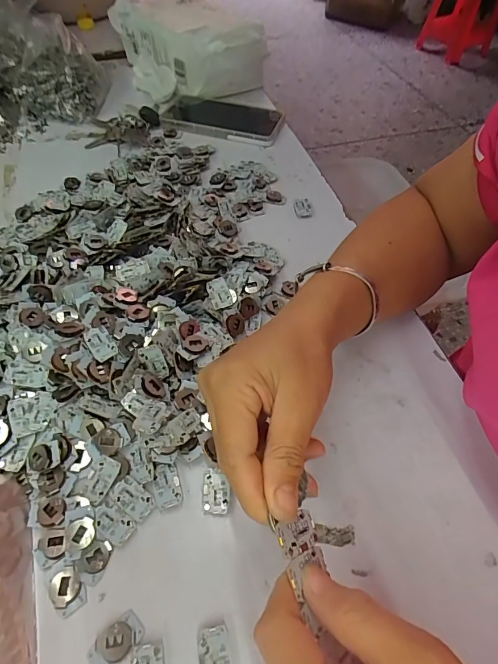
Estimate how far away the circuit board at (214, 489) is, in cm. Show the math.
Edge pixels: (216, 468), (216, 516)
True span across the line of sight ≈ 3.3 cm
Span in the image = 516 − 468 = 48 px
Focal length ≈ 390 px
Depth = focal length × true span / span in the image = 390 × 3.3 / 48 = 26.8 cm
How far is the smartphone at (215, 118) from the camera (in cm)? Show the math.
Edge pixels: (162, 112), (279, 131)
True span across the line of sight ≈ 16.7 cm
Span in the image = √((279 − 162)² + (131 − 112)²) = 119 px
Depth = focal length × true span / span in the image = 390 × 16.7 / 119 = 54.7 cm
